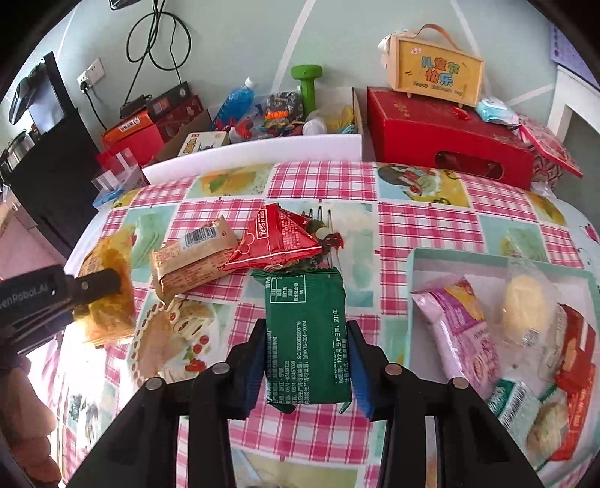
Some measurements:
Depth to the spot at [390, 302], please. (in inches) 7.1 in
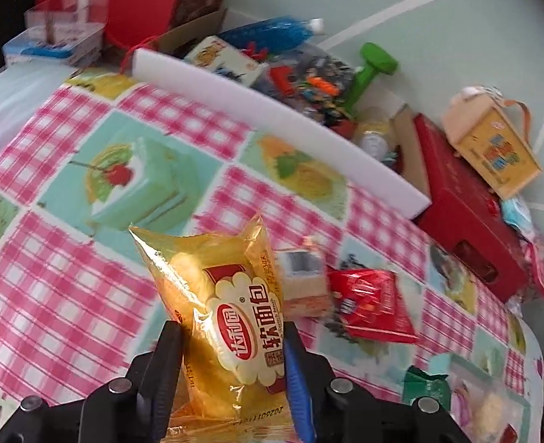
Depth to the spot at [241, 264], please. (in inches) 4.3 in
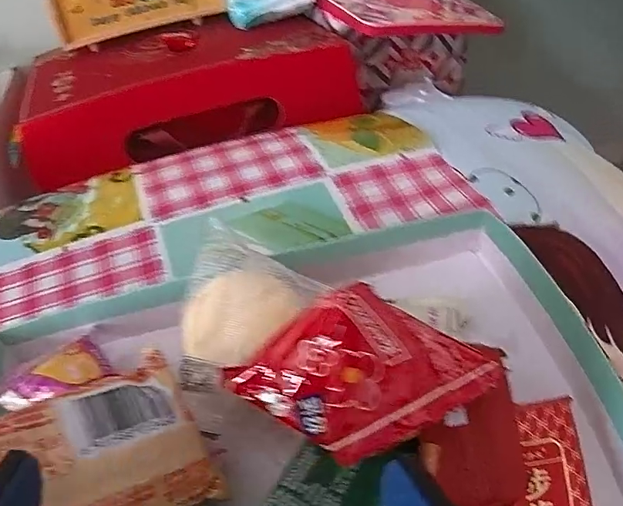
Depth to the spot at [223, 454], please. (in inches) 7.2 in
